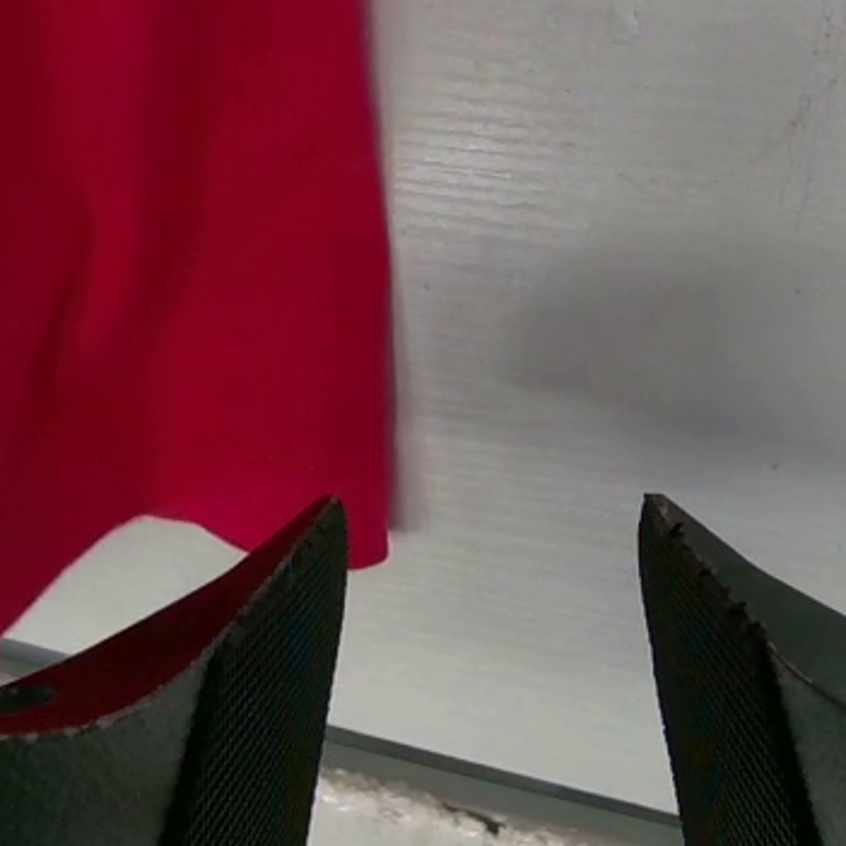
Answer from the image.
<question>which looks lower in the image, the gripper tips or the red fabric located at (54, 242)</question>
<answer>The gripper tips.</answer>
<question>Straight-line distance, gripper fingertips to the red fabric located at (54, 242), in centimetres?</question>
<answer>~9.9cm.</answer>
